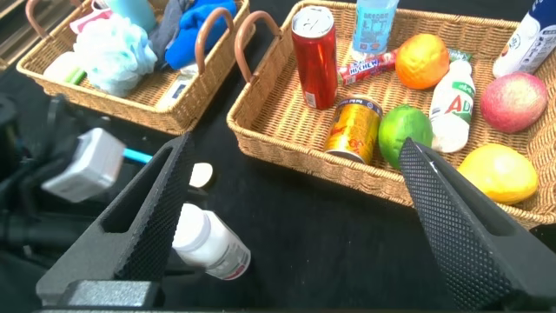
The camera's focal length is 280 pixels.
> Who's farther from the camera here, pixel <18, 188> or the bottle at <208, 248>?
bottle at <208, 248>
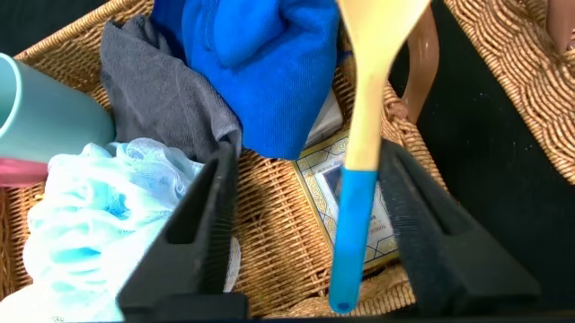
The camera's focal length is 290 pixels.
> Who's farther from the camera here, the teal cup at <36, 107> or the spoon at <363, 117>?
teal cup
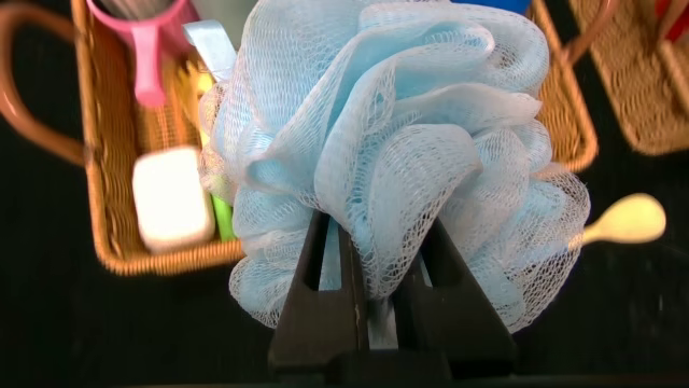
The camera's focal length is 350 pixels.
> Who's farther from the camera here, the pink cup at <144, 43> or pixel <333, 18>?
pink cup at <144, 43>
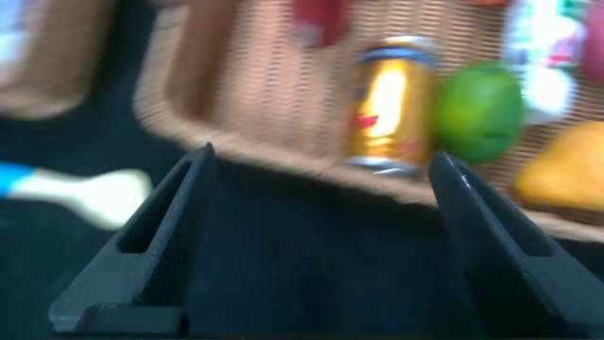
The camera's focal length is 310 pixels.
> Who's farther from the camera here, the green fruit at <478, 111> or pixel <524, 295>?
green fruit at <478, 111>
